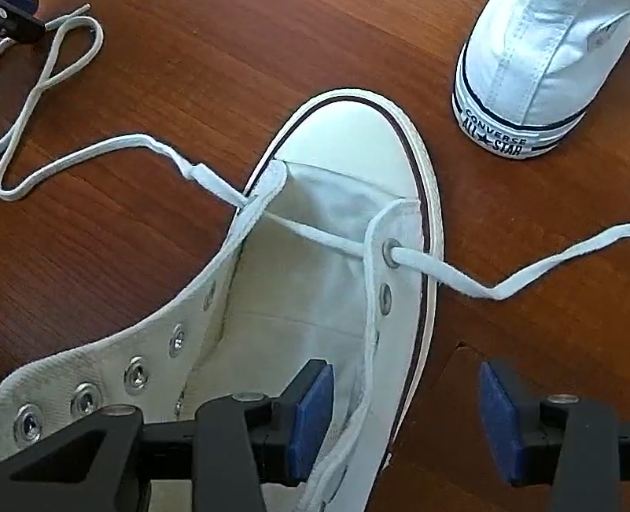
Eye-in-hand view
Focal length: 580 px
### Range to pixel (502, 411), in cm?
It's 10.8 centimetres away.

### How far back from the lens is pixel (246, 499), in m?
It's about 0.068 metres away.

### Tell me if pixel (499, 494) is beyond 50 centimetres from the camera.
No

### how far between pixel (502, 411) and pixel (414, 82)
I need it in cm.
It's about 21.7 centimetres.

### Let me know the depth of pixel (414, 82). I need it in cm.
About 28.9 centimetres.

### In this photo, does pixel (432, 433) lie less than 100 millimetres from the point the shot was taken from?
No

